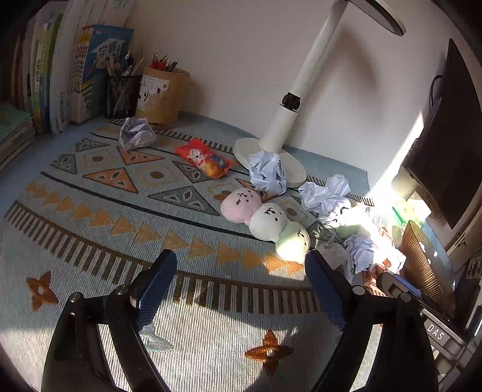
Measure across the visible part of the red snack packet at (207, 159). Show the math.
Real size ≈ 7.3 cm
Opposite edges: (185, 145), (226, 172)
Apparent size = √((226 − 185)² + (172 − 145)²) = 49 px
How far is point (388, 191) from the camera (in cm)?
51.5
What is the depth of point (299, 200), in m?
0.303
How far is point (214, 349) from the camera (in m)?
0.104
